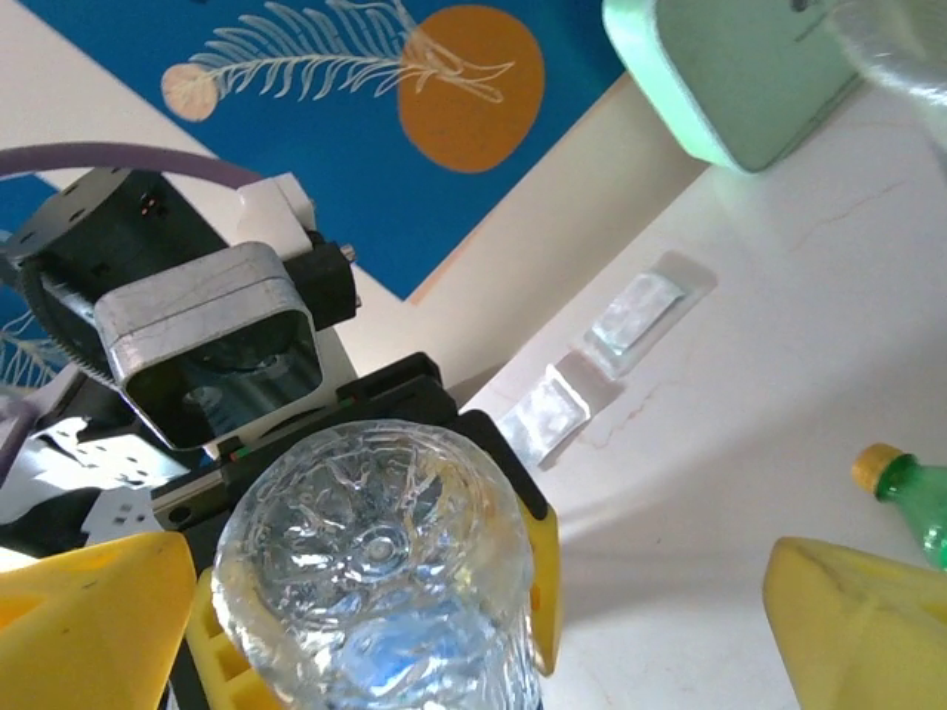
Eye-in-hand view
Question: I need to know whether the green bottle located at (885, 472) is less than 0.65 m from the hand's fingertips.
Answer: yes

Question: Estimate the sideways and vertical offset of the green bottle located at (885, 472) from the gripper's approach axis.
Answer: right: 0.230 m, down: 0.132 m

